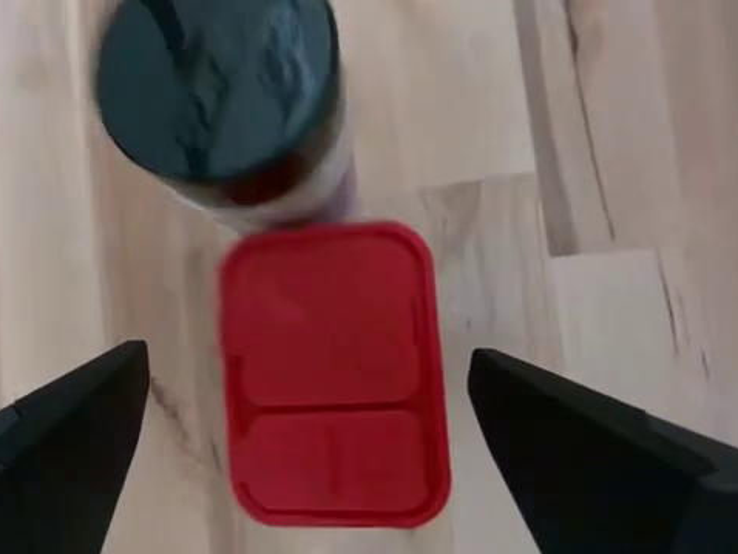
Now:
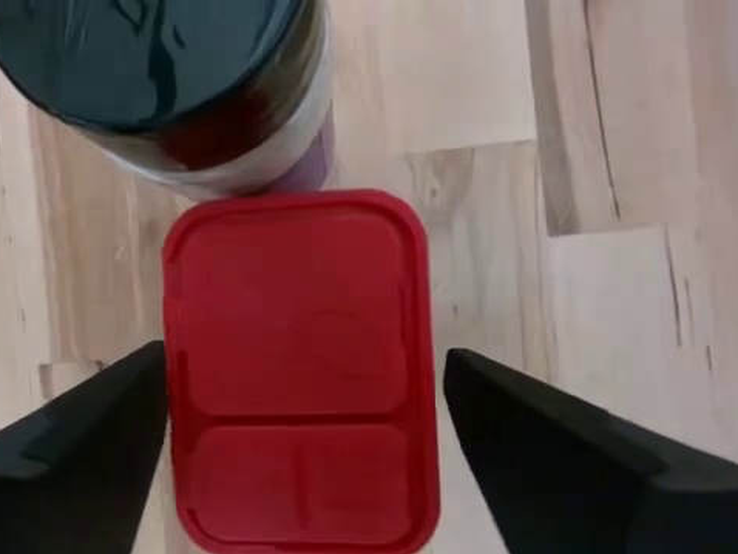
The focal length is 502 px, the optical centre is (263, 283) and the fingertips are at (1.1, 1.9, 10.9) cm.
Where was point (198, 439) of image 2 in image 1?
[250, 425]
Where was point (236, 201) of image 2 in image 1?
[277, 233]
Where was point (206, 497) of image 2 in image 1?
[256, 474]
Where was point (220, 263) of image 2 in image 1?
[266, 281]
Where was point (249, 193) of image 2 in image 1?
[286, 226]
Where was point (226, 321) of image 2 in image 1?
[272, 326]
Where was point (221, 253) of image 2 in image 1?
[267, 274]
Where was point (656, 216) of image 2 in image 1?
[648, 238]
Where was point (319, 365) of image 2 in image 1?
[347, 360]
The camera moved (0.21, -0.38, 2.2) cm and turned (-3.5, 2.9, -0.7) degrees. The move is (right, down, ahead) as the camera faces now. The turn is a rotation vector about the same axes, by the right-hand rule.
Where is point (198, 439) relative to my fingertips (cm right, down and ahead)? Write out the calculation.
Match in image 1: (250, 425)
Lens distortion: small
With the camera's turn undone = (250, 425) rotated by (3.5, -2.9, 0.7) degrees = (223, 392)
Parallax in y = 392 − 439 = -47 px
Pixels from centre = 392 − 283 = 109 px
Depth = (focal length × move down − pixels from centre × move ahead) / parallax = (502 × (-0.38) − 109 × 2.2) / (-47) = (-190.76 − 239.8) / (-47) = -430.56 / (-47) = 9.2 cm
Right of the camera = (x − centre x) × depth / focal length = (198 − 263) × 9.2 / 502 = -1.2 cm
Down from the camera = (y − centre y) × depth / focal length = (439 − 283) × 9.2 / 502 = 2.9 cm
From the fingertips = (right, down, depth) − fingertips = (-1.2, 2.9, 9.2) − (1.1, 1.9, 10.9) = (-2.3, 1.0, -1.7) cm
If I closed now, would that point be between the fingertips? maybe
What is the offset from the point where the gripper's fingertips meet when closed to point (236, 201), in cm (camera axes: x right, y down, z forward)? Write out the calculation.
Match in image 1: (277, 233)
Lens distortion: small
With the camera's turn undone = (277, 233) rotated by (3.5, -2.9, 0.7) degrees = (252, 202)
Parallax in x = 252 − 236 = 16 px
Pixels from centre = 252 − 263 = -11 px
Depth = (focal length × move right − pixels from centre × move ahead) / parallax = (502 × 0.21 − (-11) × 2.2) / 16 = (105.42 − (-24.2)) / 16 = 129.62 / 16 = 8.1 cm
Right of the camera = (x − centre x) × depth / focal length = (236 − 263) × 8.1 / 502 = -0.4 cm
Down from the camera = (y − centre y) × depth / focal length = (201 − 283) × 8.1 / 502 = -1.3 cm
From the fingertips = (right, down, depth) − fingertips = (-0.4, -1.3, 8.1) − (1.1, 1.9, 10.9) = (-1.5, -3.2, -2.8) cm
If I closed now, would that point be between the fingertips? no
